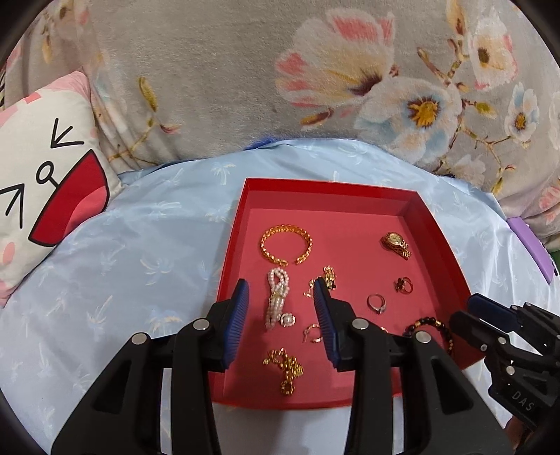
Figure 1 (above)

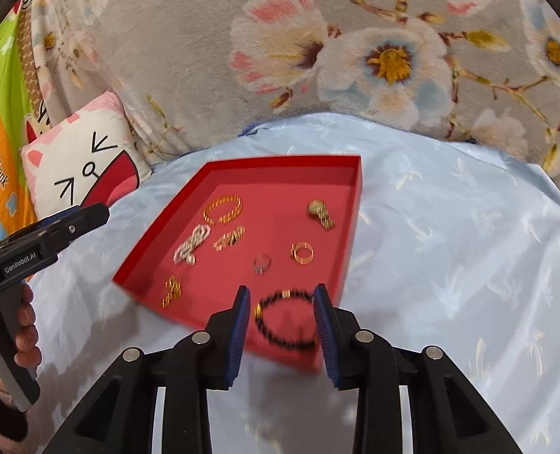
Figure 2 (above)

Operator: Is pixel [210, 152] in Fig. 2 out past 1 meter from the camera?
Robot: No.
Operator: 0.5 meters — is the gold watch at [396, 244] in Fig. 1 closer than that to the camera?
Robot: Yes.
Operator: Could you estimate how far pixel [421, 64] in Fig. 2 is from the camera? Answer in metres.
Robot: 0.232 meters.
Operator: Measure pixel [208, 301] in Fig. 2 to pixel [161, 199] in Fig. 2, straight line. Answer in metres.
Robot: 0.268 meters.
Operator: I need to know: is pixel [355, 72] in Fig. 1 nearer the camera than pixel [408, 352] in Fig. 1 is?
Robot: No.
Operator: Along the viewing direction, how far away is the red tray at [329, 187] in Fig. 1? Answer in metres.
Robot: 0.267 meters.
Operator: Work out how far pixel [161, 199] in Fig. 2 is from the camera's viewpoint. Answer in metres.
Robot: 0.412 meters.
